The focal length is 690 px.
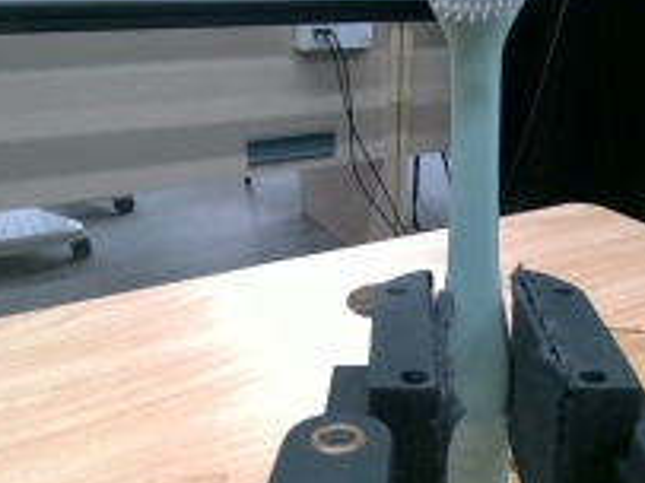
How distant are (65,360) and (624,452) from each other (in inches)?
13.22

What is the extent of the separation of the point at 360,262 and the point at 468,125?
0.375 metres

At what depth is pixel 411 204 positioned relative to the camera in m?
1.729

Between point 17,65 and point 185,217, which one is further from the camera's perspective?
point 185,217

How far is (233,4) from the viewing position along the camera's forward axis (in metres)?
1.101

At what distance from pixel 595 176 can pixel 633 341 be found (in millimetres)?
1464

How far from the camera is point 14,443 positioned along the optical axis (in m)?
0.304

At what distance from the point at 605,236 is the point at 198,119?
3.555ft

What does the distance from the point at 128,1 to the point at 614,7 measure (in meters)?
0.930

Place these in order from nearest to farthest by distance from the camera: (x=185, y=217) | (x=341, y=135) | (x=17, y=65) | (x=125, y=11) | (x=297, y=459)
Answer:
1. (x=297, y=459)
2. (x=125, y=11)
3. (x=17, y=65)
4. (x=341, y=135)
5. (x=185, y=217)

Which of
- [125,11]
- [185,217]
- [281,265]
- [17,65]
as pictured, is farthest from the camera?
[185,217]

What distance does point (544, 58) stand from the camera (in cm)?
136.6

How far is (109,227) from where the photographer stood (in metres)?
2.112

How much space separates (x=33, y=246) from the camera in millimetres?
1825

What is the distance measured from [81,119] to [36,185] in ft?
0.501

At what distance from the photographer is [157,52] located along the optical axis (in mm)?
1381

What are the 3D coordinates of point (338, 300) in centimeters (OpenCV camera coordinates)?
(1.1, 3.6, 41.9)

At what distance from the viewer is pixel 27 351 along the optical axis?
374mm

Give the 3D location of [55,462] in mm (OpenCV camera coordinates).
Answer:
(-109, 91, 291)

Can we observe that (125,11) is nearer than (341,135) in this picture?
Yes

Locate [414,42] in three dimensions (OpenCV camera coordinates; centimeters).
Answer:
(21.0, -44.0, 155.6)

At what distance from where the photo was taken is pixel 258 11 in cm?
112.0

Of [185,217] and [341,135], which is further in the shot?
[185,217]
